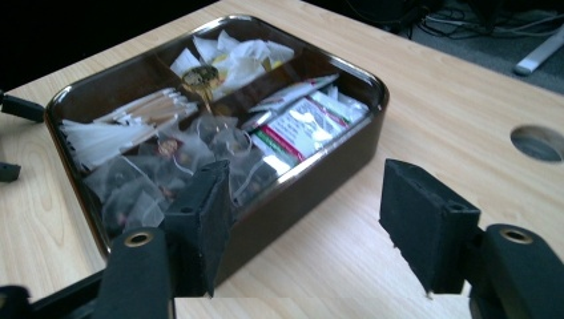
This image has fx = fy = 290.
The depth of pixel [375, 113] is 23.3 cm.
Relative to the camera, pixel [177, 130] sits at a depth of 25.2 cm.
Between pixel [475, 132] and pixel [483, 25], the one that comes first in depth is pixel [475, 132].
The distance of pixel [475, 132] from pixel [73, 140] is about 38.6 cm.
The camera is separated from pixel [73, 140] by 25.9 cm.
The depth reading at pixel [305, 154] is 23.0 cm.
